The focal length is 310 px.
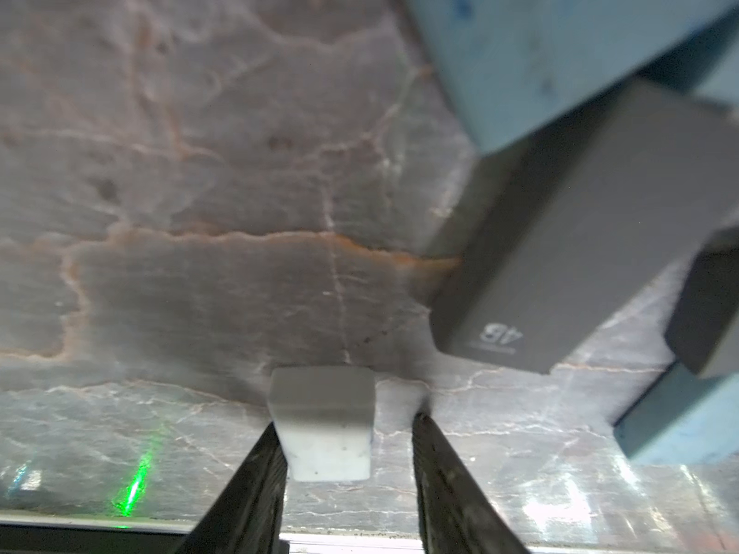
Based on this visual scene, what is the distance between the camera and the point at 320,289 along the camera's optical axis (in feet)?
0.196

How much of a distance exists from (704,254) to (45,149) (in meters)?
0.106

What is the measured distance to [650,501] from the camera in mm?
151

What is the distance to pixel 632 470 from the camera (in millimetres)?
125

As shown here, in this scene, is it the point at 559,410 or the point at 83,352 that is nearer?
the point at 83,352

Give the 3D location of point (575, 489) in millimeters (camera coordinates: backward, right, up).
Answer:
(-138, 85, -82)

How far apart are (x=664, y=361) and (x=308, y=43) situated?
0.099m

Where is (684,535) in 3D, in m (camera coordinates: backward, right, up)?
(-0.192, 0.177, -0.136)

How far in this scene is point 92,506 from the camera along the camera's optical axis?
0.475ft

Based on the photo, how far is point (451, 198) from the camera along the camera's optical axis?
0.158 feet

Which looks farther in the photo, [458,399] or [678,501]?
[678,501]

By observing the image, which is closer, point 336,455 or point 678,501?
point 336,455

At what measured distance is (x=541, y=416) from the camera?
0.314 feet

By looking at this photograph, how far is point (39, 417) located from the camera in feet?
0.292

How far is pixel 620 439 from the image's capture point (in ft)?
0.322

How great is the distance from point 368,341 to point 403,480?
8.6 cm

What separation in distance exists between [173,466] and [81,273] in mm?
93

